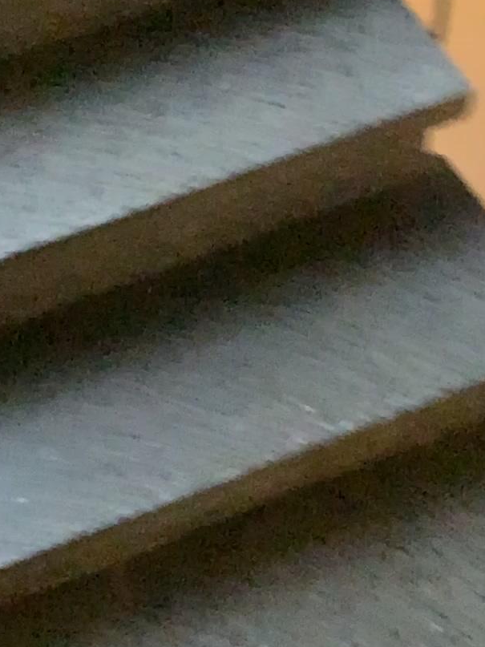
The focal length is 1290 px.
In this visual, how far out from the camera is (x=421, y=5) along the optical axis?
5.61ft

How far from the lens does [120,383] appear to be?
1.54m

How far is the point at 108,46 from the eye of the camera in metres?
1.69

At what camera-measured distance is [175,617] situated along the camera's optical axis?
149 cm

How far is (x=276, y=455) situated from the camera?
57.9 inches

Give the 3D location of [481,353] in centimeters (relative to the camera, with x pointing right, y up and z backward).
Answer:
(28, -4, -154)

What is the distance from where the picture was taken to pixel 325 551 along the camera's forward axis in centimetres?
154

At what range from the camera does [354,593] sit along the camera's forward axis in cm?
150

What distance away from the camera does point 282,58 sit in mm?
1657

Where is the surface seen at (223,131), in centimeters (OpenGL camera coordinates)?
(-2, 24, -158)

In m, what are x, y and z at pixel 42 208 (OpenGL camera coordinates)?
(-0.24, 0.14, -1.51)

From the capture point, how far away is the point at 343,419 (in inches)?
58.9
